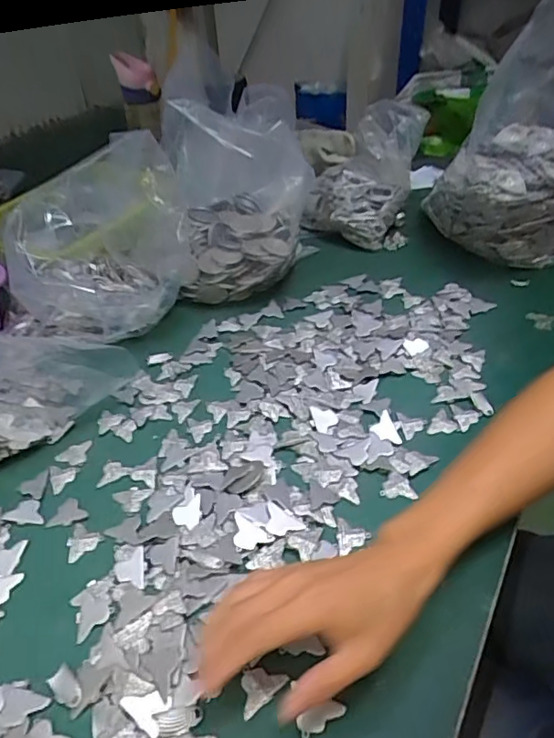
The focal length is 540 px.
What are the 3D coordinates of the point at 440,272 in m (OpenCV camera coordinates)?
(0.220, -0.130, 0.724)

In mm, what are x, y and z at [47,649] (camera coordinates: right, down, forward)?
(-164, 200, 383)

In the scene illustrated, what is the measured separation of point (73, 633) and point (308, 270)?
21.01 inches

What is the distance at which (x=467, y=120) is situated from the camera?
1808 mm

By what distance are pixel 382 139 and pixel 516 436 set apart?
0.559 metres

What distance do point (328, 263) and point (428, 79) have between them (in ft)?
4.488

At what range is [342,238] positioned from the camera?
80.4 cm

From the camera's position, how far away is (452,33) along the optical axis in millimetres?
1827

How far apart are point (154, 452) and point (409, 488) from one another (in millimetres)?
240

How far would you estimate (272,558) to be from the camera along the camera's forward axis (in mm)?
417

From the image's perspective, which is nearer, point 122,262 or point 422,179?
point 122,262

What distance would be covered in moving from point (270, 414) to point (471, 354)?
236 mm

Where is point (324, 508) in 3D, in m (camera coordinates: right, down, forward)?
(0.041, 0.118, 0.454)

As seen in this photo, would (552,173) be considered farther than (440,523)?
Yes

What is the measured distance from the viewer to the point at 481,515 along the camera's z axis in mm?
367

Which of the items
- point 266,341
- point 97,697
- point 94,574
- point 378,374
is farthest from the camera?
point 266,341

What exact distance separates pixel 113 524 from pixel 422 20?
2097mm

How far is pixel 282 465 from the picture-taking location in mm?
496

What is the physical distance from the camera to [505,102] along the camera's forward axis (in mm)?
660

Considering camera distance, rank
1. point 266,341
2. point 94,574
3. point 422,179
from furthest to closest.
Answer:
point 422,179 → point 266,341 → point 94,574

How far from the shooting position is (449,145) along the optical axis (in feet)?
6.097

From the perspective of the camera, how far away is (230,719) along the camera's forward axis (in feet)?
1.121

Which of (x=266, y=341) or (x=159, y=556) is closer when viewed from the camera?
(x=159, y=556)
